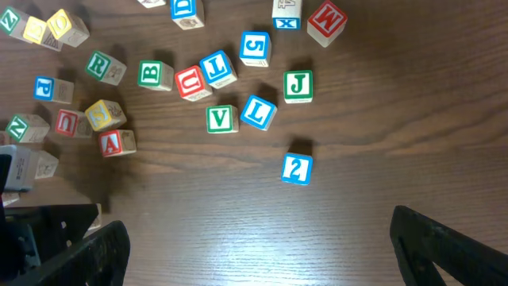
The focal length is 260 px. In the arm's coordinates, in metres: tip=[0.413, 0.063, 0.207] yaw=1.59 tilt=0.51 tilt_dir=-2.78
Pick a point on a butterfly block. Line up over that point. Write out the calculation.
Butterfly block: at (117, 141)
Spot straight below the gripper: (284, 182)
Offset right in the picture ≈ -0.203 m
Offset up in the picture ≈ 0.045 m
Picture right, in the arm's axes = (cos(yaw), sin(yaw)) = (cos(1.59), sin(1.59)) = (-0.019, 1.000)
Picture up, in the arm's axes = (-sin(yaw), cos(yaw)) = (-1.000, -0.019)
Move = offset right × picture right + offset up × picture up = -0.203 × (-0.019, 1.000) + 0.045 × (-1.000, -0.019) = (-0.041, -0.204) m
Target = tip + move = (0.413, 0.063) + (-0.041, -0.204) = (0.372, -0.141) m
Distance to move = √((-0.041)² + (-0.204)²) = 0.208 m
Lined up before the move (within 0.02 m)? 0.208 ≥ 0.02, so no
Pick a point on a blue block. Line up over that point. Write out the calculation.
Blue block: at (44, 83)
Spot straight below the gripper: (284, 182)
Offset right in the picture ≈ -0.310 m
Offset up in the picture ≈ 0.122 m
Picture right, in the arm's axes = (cos(yaw), sin(yaw)) = (cos(1.59), sin(1.59)) = (-0.019, 1.000)
Picture up, in the arm's axes = (-sin(yaw), cos(yaw)) = (-1.000, -0.019)
Move = offset right × picture right + offset up × picture up = -0.310 × (-0.019, 1.000) + 0.122 × (-1.000, -0.019) = (-0.116, -0.312) m
Target = tip + move = (0.413, 0.063) + (-0.116, -0.312) = (0.297, -0.249) m
Distance to move = √((-0.116)² + (-0.312)²) = 0.333 m
Lined up before the move (within 0.02 m)? 0.333 ≥ 0.02, so no
